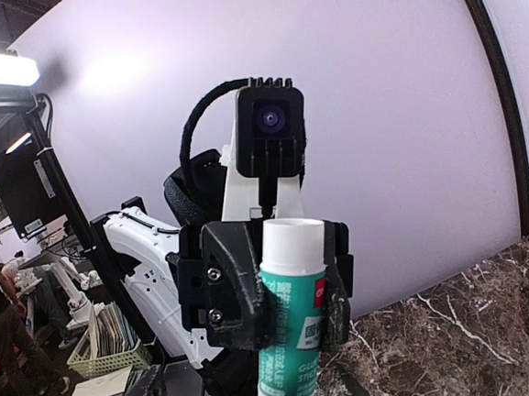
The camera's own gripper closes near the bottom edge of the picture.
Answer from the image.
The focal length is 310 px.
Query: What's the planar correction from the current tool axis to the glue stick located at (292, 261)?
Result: right by 15mm; up by 31mm
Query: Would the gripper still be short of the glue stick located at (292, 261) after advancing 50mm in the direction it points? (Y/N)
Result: N
